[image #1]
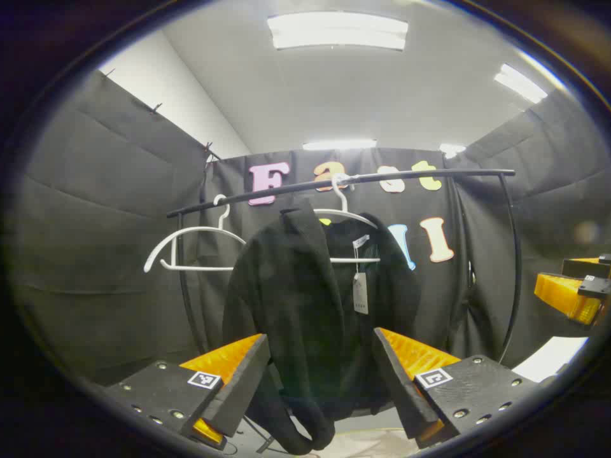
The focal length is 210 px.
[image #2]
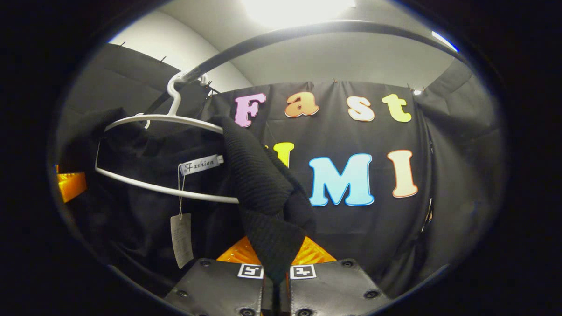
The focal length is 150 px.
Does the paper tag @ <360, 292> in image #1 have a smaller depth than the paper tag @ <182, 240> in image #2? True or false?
False

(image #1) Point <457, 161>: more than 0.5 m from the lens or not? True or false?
True

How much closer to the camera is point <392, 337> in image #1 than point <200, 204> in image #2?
0.044 m

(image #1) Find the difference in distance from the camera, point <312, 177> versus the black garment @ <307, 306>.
1.034 m

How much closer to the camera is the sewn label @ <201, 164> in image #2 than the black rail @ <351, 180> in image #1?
0.242 m

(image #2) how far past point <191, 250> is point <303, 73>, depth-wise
1.989 m

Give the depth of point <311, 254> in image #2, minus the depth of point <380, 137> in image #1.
-2.432 m

